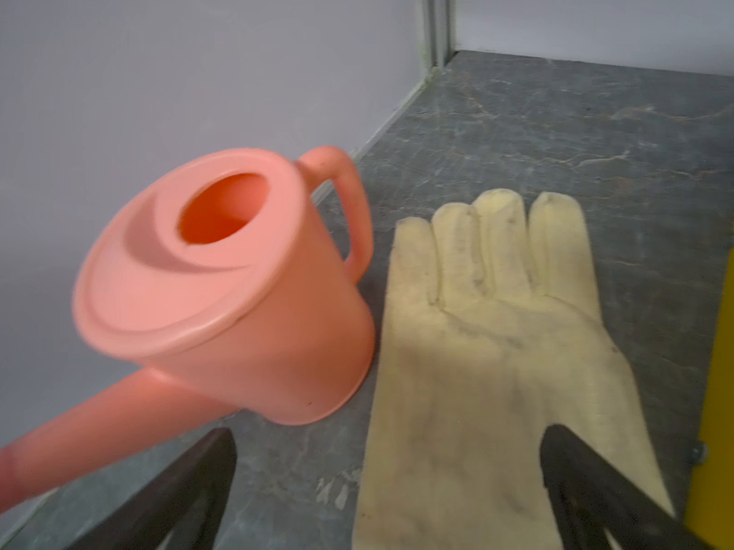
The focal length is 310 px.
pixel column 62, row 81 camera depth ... 18.5 centimetres
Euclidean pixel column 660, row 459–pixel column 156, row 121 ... 35.1 centimetres
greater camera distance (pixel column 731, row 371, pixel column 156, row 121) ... pixel column 156, row 121
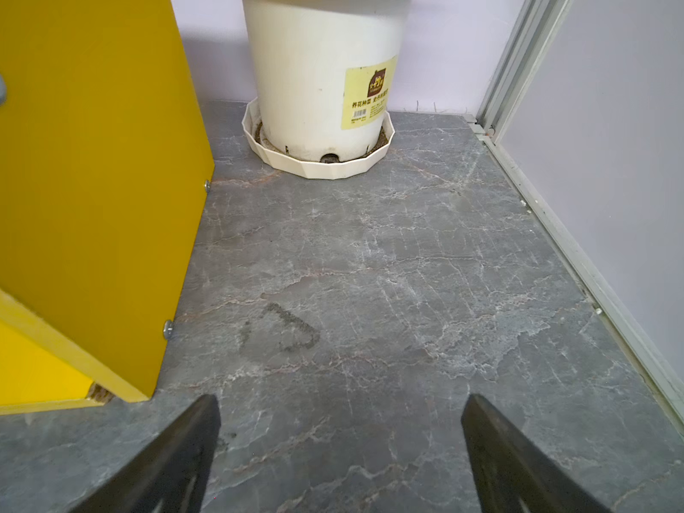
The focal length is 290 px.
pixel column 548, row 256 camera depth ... 25.0 centimetres
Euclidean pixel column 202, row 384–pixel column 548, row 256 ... 27.9 centimetres
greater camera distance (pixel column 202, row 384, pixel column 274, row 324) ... pixel column 274, row 324
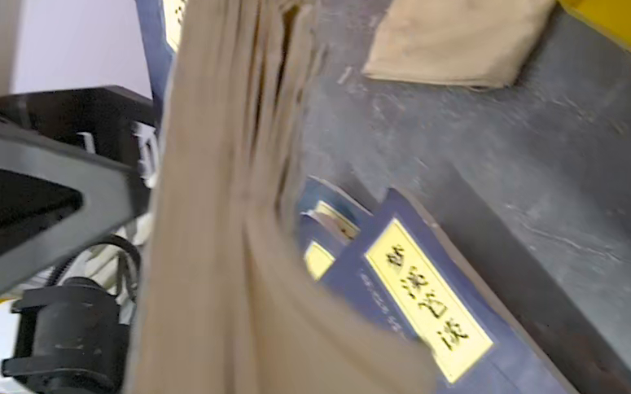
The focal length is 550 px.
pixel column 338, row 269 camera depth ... 35.8 centimetres
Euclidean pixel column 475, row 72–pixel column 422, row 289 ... 14.7 centimetres
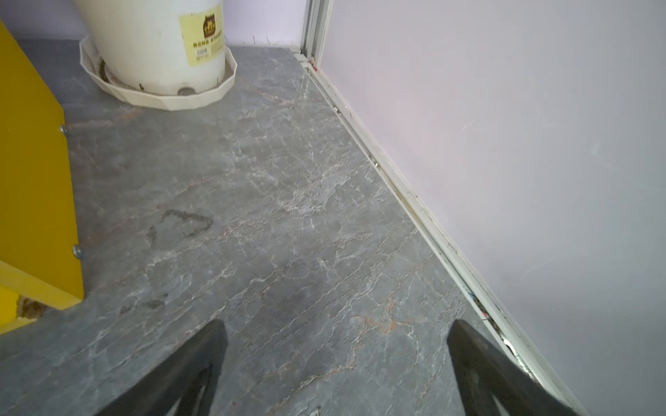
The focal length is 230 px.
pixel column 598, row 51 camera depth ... 19.9 centimetres
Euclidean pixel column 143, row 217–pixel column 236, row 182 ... 8.4 centimetres
